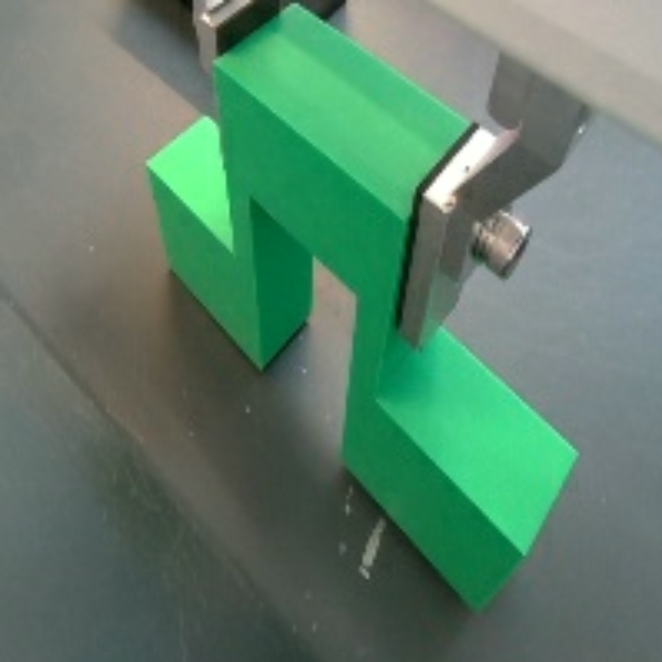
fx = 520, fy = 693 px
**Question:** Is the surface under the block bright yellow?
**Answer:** No, the surface under the block is dark grey.

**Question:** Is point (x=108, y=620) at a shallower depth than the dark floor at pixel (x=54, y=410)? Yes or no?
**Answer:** Yes.

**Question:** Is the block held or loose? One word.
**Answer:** Held

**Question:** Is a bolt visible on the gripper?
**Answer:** Yes, on the right jaw.

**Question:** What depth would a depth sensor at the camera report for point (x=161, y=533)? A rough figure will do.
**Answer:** 16 cm.

